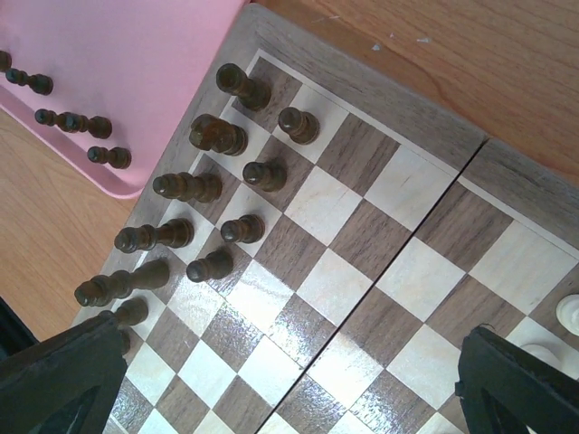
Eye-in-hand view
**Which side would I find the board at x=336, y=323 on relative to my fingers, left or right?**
Easy: right.

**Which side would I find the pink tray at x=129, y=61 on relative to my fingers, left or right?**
Easy: left.

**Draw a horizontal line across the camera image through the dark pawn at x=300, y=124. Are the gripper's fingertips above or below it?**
In the camera image, the gripper's fingertips are below the dark pawn at x=300, y=124.

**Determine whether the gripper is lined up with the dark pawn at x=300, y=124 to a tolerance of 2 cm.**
no

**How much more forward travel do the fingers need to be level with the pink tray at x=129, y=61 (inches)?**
I'd say 7.7 in.

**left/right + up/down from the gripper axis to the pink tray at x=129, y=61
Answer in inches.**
The gripper should go 4.6 in left and 2.5 in up.

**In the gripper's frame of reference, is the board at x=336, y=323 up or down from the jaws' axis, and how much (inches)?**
The up/down offset of the board at x=336, y=323 from the tool axis, in the gripper frame, is 2.2 in down.

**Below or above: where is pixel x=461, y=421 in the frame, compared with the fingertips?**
In the frame, pixel x=461, y=421 is below the fingertips.

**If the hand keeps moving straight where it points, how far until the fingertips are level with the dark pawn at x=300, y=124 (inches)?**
3.5 in forward.

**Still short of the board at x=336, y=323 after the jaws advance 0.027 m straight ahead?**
yes

